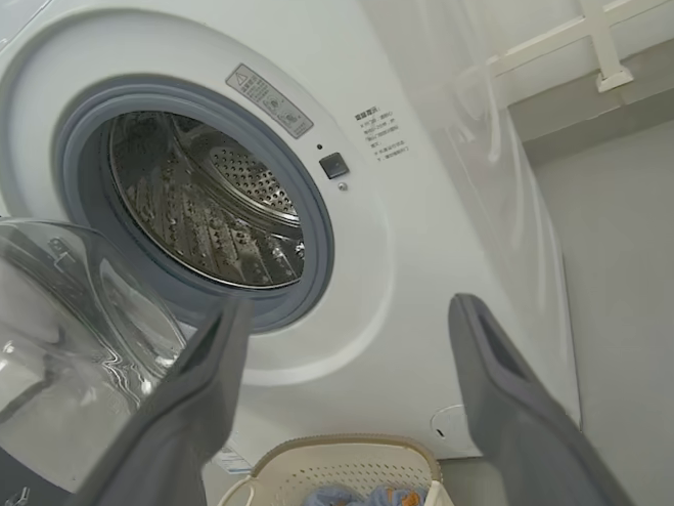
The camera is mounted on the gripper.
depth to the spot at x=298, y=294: 581 millimetres.
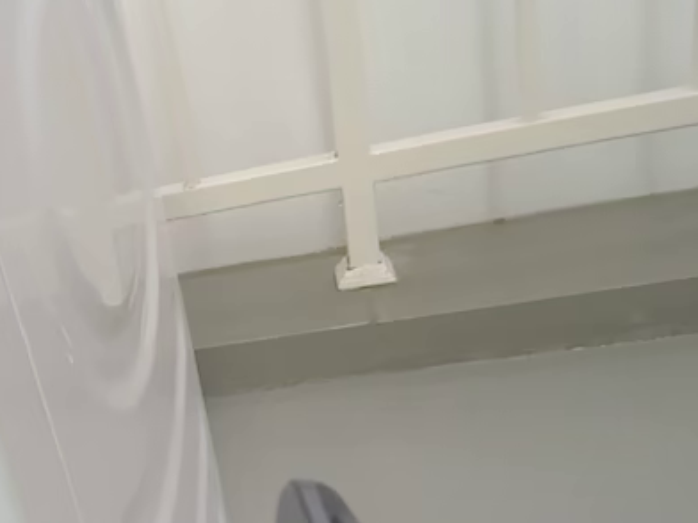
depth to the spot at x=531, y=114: 1247 millimetres.
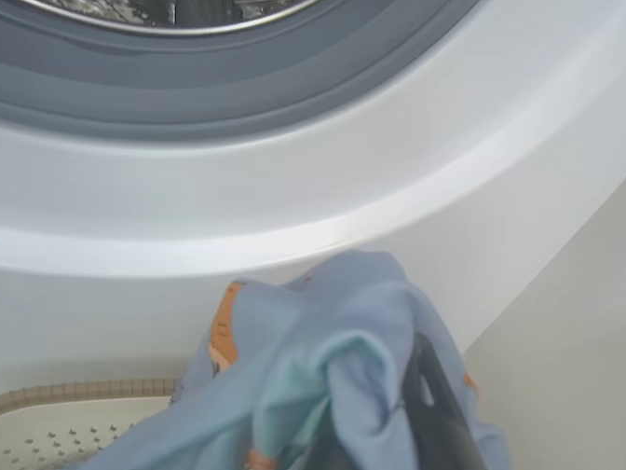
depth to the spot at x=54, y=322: 298 millimetres.
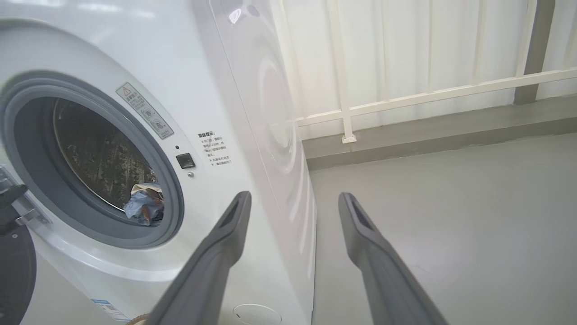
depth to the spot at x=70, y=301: 799 millimetres.
